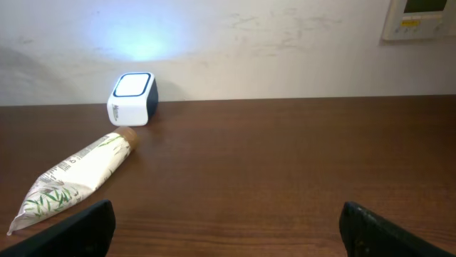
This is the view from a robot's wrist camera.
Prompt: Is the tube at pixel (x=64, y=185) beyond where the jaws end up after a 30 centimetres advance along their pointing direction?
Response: No

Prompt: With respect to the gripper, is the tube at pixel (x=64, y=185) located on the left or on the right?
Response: Left

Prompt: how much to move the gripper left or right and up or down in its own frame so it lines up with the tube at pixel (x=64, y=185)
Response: Left by 22.0 centimetres and down by 13.0 centimetres

